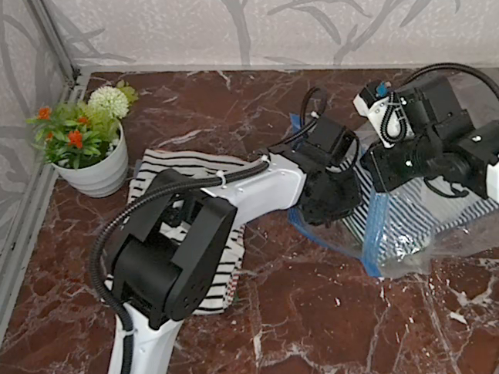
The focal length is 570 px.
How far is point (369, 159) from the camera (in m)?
0.768
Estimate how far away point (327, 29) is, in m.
1.202
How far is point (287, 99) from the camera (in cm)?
118.7
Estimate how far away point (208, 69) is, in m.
1.239
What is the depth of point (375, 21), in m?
1.185
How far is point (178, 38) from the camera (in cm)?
121.5
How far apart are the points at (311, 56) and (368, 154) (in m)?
0.527
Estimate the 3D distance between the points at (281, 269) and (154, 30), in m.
0.578
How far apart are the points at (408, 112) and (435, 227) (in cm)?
33.7
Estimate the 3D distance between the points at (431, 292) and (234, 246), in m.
0.326
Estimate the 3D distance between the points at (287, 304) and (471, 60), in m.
0.685
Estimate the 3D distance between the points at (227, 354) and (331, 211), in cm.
26.5
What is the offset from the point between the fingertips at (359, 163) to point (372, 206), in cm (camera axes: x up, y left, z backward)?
-6.1, -1.6, 2.8
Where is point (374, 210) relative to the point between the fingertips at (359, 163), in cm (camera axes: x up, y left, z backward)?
-6.7, -1.9, 3.2
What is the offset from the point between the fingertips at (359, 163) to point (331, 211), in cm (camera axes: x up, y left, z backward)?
-7.7, 4.3, -2.4
